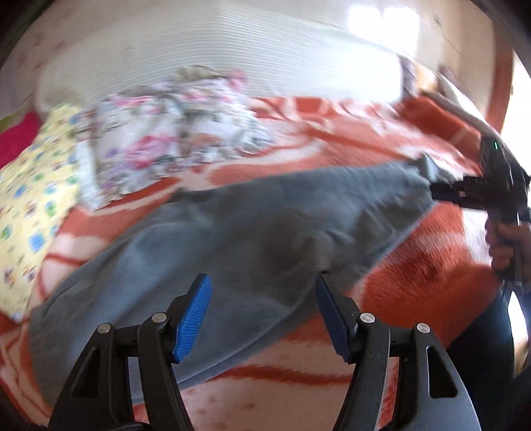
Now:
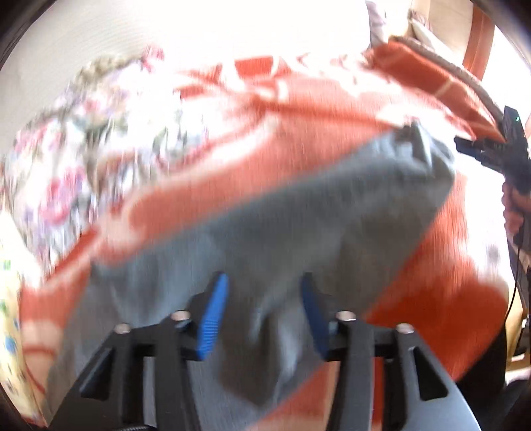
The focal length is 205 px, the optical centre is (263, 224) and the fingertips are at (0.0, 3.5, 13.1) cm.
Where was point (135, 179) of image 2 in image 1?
[217, 155]
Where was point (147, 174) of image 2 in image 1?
[226, 153]
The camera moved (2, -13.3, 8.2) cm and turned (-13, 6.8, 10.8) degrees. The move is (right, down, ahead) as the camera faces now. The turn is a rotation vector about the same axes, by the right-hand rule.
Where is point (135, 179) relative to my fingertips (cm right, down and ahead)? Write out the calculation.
Same point in image 1: (217, 155)
Lens distortion: large, but it has little effect on this depth
With the camera's turn undone = (217, 155) rotated by (13, -6.8, -10.8) degrees = (165, 108)
Disparity in y = 108 − 179 = -71 px
Pixels from centre = 108 − 224 = -116 px
Depth = (focal length × move down − pixels from centre × move ahead) / disparity = (205 × (-13.3) − (-116) × 8.2) / (-71) = (-2726.5 − (-951.2)) / (-71) = -1775.3 / (-71) = 25.0 cm
Right of the camera ≈ -18.3 cm
Down from the camera ≈ -6.5 cm
From the fingertips = (right, down, depth) − fingertips = (-18.3, -6.5, 25.0) − (0.0, 3.5, 13.1) = (-18.3, -10.0, 11.9) cm
Would the fingertips close on that exact spot? no
